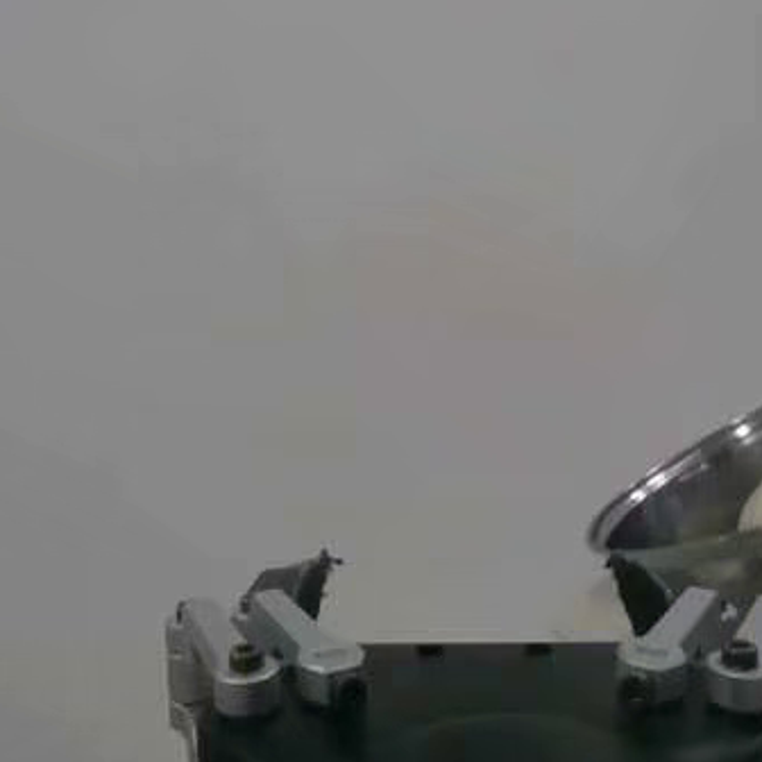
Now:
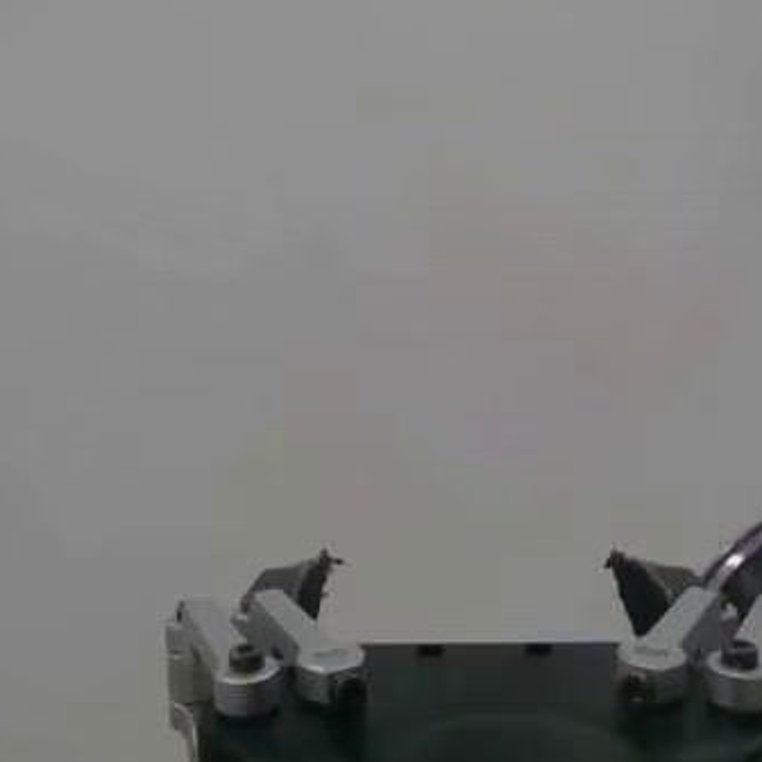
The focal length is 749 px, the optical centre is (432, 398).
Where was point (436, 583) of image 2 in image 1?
[356, 520]
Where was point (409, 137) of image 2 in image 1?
[354, 71]
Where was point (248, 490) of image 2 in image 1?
[170, 419]
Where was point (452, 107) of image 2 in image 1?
[400, 45]
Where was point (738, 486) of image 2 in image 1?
[655, 440]
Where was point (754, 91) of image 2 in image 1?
[699, 56]
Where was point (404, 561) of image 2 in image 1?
[325, 496]
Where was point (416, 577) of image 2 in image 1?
[336, 513]
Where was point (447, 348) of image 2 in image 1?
[381, 287]
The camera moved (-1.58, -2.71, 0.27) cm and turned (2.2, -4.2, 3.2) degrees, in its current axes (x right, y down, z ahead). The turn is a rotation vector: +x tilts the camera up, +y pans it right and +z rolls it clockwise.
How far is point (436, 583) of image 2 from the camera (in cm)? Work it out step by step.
In image 1: (356, 520)
Lens distortion: small
Corrected for the turn = (356, 520) rotated by (-2.2, 4.2, -3.2) degrees = (419, 552)
Disparity in y = 552 − 583 = -31 px
Pixels from centre = 552 − 398 = 154 px
Depth = (focal length × move down − pixels from centre × move ahead) ÷ disparity = (749 × (-2.71) − 154 × 0.27) ÷ (-31) = (-2029.79 − 41.58) ÷ (-31) = -2071.37 ÷ (-31) = 66.8 cm
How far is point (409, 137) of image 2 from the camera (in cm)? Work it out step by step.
In image 1: (354, 71)
Lens distortion: small
Corrected for the turn = (354, 71) rotated by (-2.2, 4.2, -3.2) degrees = (393, 110)
Disparity in y = 110 − 137 = -27 px
Pixels from centre = 110 − 398 = -288 px
Depth = (focal length × move down − pixels from centre × move ahead) ÷ disparity = (749 × (-2.71) − (-288) × 0.27) ÷ (-27) = (-2029.79 − (-77.76)) ÷ (-27) = -1952.03 ÷ (-27) = 72.3 cm
